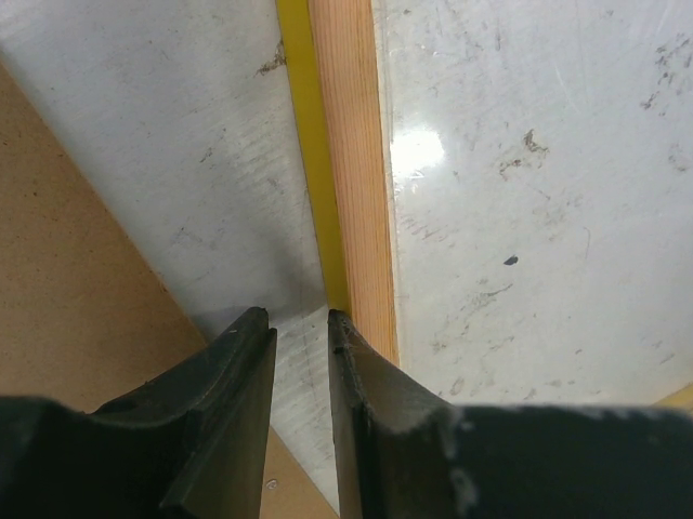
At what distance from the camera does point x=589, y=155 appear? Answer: about 18.3 cm
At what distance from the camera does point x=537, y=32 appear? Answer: about 14.7 cm
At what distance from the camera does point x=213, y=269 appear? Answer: about 13.4 cm
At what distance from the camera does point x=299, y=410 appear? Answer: about 17.7 cm
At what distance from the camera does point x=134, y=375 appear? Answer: about 13.5 cm
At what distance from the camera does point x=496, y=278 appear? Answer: about 19.1 cm
